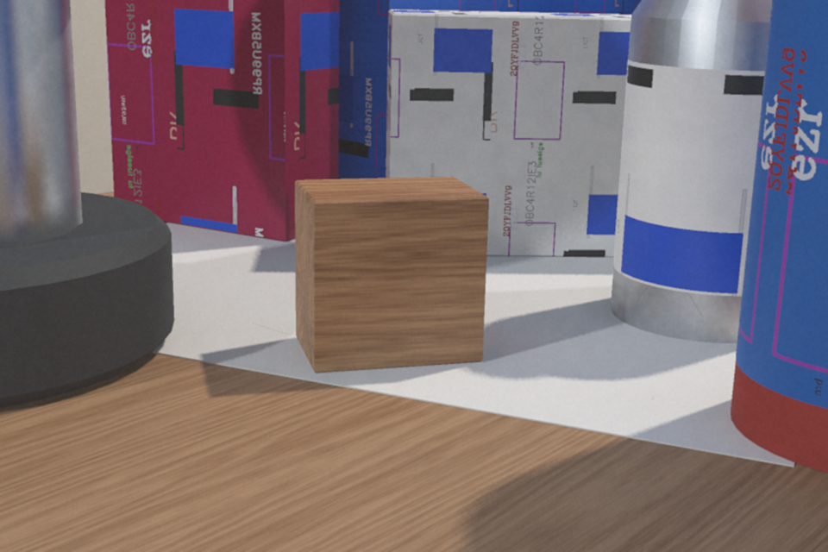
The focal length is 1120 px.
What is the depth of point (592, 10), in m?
0.559
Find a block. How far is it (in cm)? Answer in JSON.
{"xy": [390, 272], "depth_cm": 30.5}
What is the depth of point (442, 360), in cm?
31.6
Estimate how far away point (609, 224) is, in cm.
43.9
